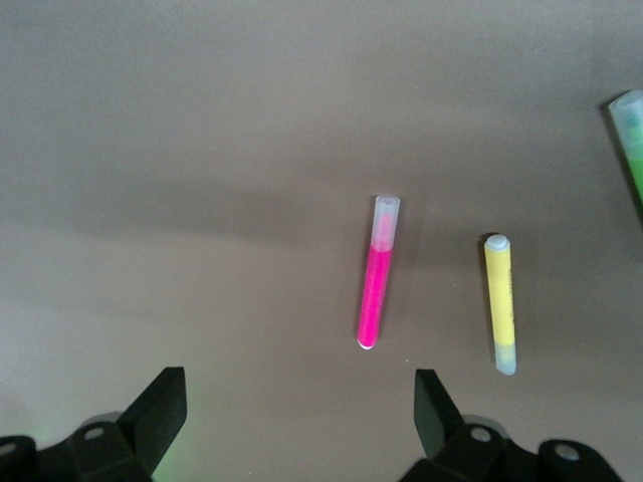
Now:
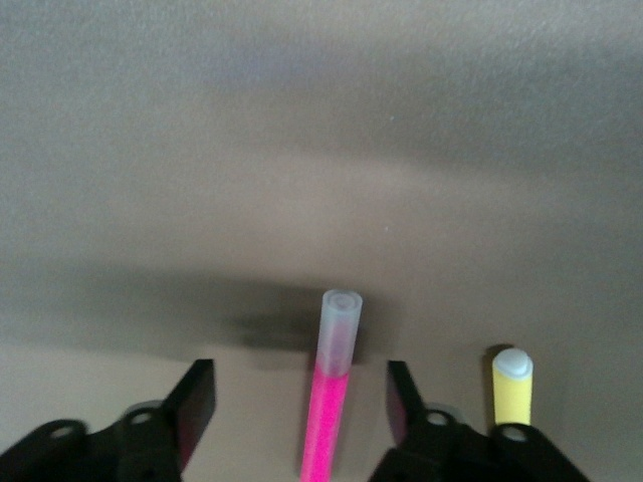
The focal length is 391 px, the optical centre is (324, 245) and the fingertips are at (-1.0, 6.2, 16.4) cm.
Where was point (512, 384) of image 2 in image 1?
[498, 255]
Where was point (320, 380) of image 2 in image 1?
[374, 255]
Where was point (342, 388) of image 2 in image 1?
[388, 259]
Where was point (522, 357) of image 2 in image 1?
[503, 238]
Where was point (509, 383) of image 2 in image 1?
[496, 255]
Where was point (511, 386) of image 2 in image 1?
[497, 257]
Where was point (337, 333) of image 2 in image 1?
[385, 222]
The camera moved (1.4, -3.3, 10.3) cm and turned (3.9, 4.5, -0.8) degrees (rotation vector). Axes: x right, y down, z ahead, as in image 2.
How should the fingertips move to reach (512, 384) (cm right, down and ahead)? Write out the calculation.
Match in image 1: (498, 255)
Lens distortion: small
Without the rotation = (498, 255) rotated by (-3.9, -4.5, 0.8) degrees = (463, 283)
Disparity in y = 283 − 384 = -101 px
Pixels from centre = 283 − 245 = 38 px
Depth = (focal length × move down − pixels from centre × move ahead) / disparity = (391 × (-3.3) − 38 × 10.3) / (-101) = (-1290.3 − 391.4) / (-101) = -1681.7 / (-101) = 16.7 cm
Right of the camera ≈ 8.1 cm
Down from the camera ≈ 6.0 cm
Offset = (right, down, depth) − fingertips = (8.1, 6.0, 16.7) − (-1.0, 6.2, 16.4) = (9.1, -0.2, 0.3) cm
If I closed now, would that point be between the fingertips? no
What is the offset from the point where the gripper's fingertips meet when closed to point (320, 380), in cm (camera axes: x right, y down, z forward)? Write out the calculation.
Match in image 1: (374, 255)
Lens distortion: small
Without the rotation = (374, 255) rotated by (-3.9, -4.5, 0.8) degrees = (343, 282)
Disparity in y = 282 − 380 = -98 px
Pixels from centre = 282 − 245 = 37 px
Depth = (focal length × move down − pixels from centre × move ahead) / disparity = (391 × (-3.3) − 37 × 10.3) / (-98) = (-1290.3 − 381.1) / (-98) = -1671.4 / (-98) = 17.1 cm
Right of the camera = (x − centre x) × depth / focal length = (320 − 324) × 17.1 / 391 = -0.2 cm
Down from the camera = (y − centre y) × depth / focal length = (380 − 245) × 17.1 / 391 = 5.9 cm
Offset = (right, down, depth) − fingertips = (-0.2, 5.9, 17.1) − (-1.0, 6.2, 16.4) = (0.8, -0.3, 0.7) cm
If I closed now, would that point be between the fingertips? maybe
